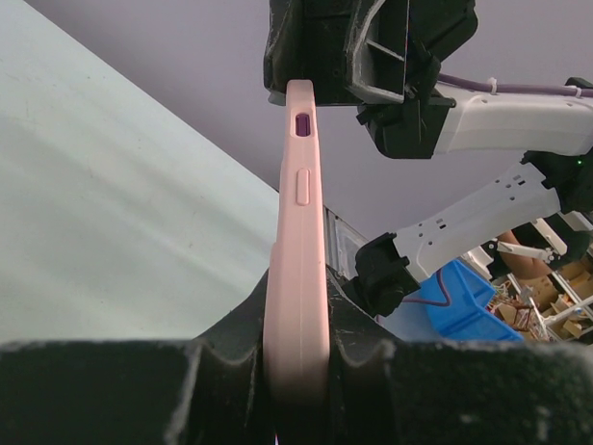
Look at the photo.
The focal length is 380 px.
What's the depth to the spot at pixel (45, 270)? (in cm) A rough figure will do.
The camera is 32 centimeters from the spot at pixel (45, 270).

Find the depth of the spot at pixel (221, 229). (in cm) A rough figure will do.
53 centimeters or so.

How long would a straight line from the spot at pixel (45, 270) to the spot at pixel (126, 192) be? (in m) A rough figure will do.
I'd say 0.15 meters.

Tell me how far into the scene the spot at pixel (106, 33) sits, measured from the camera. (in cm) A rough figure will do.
I'd estimate 65 centimeters.

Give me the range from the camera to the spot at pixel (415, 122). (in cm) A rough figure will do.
Around 32 centimeters.

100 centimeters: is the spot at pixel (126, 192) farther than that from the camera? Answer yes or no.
No

